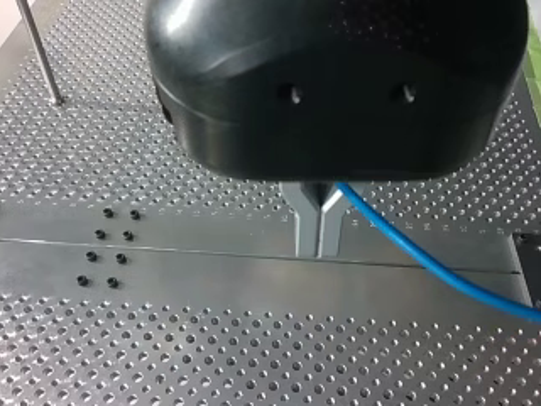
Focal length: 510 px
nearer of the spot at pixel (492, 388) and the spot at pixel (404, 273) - The spot at pixel (492, 388)
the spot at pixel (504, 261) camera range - 540 mm
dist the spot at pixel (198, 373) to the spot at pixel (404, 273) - 230 mm
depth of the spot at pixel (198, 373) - 455 mm
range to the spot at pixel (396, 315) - 495 mm
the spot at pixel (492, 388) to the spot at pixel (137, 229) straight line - 386 mm
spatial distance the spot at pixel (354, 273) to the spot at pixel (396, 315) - 61 mm
